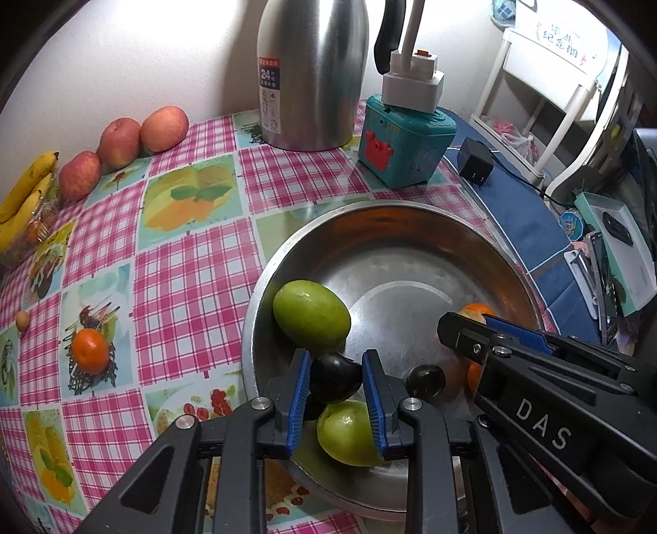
the dark plum @ (335, 376) further than 20 cm from cam
Answer: No
From where the camera stands, is the point at (269, 436) or the checked bench @ (185, 288) closer?
Answer: The point at (269, 436)
Less than 30 cm from the camera: is that where the point at (419, 267) is?
Answer: Yes
What's the camera's distance to the point at (254, 405)? Round it.
Answer: About 7 cm
What's the distance to the point at (394, 350) from the camera position? Round it.
Answer: About 18 cm
How far would I have to move to get from the dark plum @ (335, 376) to the checked bench @ (185, 288) in a straight line? Round it.
Answer: About 14 cm
How far does the point at (474, 354) sit from the point at (254, 405)? Round it.
Answer: About 10 cm
Give an estimate of the distance between the point at (421, 421) and the point at (419, 267). Round it.
Answer: About 16 cm
